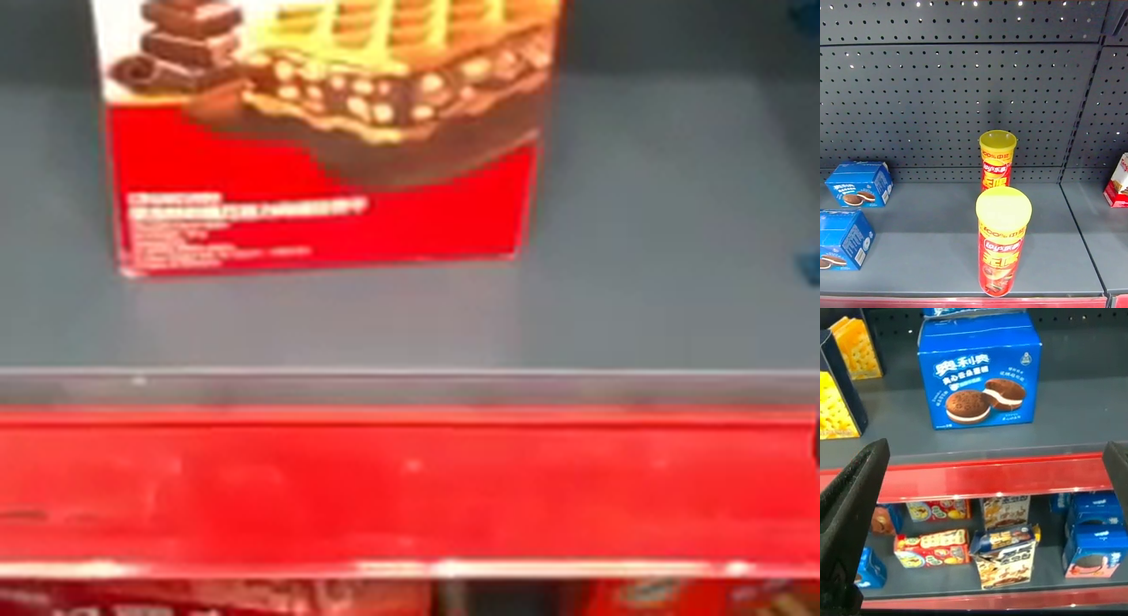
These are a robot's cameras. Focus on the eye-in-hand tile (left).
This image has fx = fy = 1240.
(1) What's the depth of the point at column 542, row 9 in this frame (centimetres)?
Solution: Maybe 28.1 centimetres.
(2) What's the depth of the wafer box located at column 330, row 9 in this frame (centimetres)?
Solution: Maybe 27.2 centimetres.
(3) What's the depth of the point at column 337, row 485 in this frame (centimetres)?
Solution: Maybe 28.7 centimetres.
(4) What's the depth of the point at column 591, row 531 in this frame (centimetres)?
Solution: Maybe 29.4 centimetres.
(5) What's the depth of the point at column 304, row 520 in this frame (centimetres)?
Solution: Maybe 28.8 centimetres.
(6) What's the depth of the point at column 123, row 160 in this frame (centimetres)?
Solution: Maybe 28.9 centimetres.
